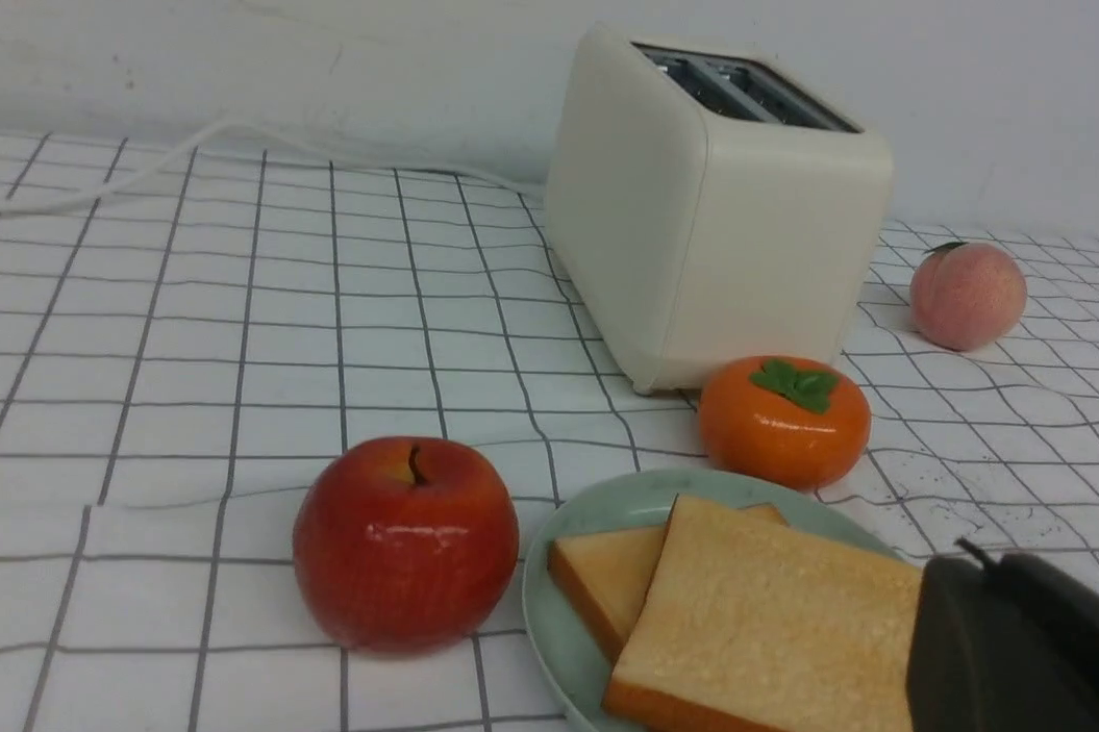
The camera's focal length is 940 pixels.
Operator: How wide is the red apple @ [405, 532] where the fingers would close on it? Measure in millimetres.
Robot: 77
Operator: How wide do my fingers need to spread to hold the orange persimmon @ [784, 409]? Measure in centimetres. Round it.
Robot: 9
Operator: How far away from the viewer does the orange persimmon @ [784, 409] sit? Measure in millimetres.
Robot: 460
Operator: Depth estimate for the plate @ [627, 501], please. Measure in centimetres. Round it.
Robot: 44
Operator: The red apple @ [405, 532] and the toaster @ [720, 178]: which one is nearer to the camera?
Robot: red apple
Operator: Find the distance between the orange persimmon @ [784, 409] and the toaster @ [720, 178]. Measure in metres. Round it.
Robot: 0.12
